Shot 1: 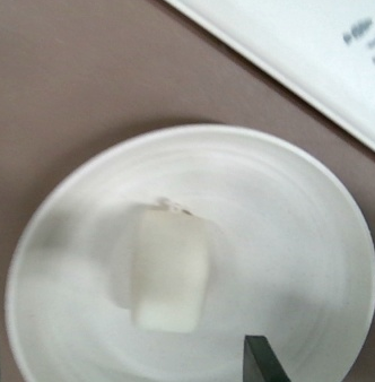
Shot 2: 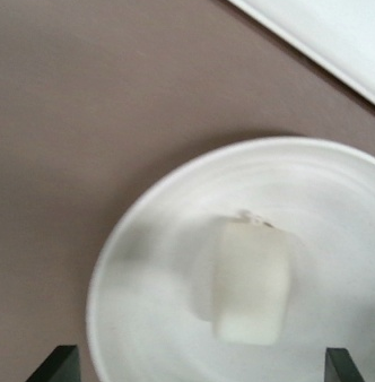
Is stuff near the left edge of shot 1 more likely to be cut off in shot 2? No.
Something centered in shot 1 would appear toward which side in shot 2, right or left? Right.
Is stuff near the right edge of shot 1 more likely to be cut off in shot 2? Yes.
